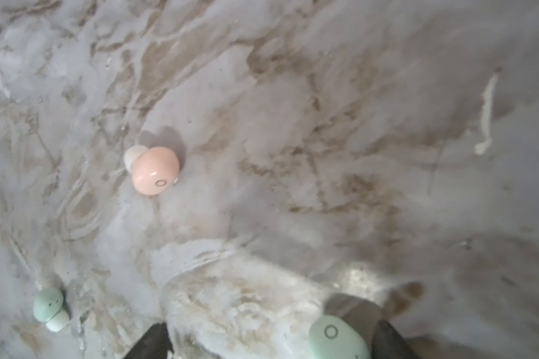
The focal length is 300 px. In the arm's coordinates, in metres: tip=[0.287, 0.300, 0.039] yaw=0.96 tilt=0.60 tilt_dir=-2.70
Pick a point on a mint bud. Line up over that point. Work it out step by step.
Mint bud: at (341, 354)
Spot straight below the gripper: (296, 301)
Gap right in the picture ≈ 0.020 m
Gap up in the picture ≈ -0.007 m
Picture right, in the arm's axes = (cos(yaw), sin(yaw)) = (cos(0.96), sin(0.96)) = (0.574, 0.819)
Picture up, in the arm's axes = (-sin(yaw), cos(yaw)) = (-0.819, 0.574)
Move = gap right × picture right + gap up × picture up = 0.020 × (0.574, 0.819) + (-0.007) × (-0.819, 0.574) = (0.017, 0.012) m
Target = tip + move = (0.287, 0.300) + (0.017, 0.012) = (0.304, 0.312) m
Length of the move = √(0.017² + 0.012²) = 0.021 m
Lined up before moving (within 0.02 m)? 0.021 ≥ 0.02, so no
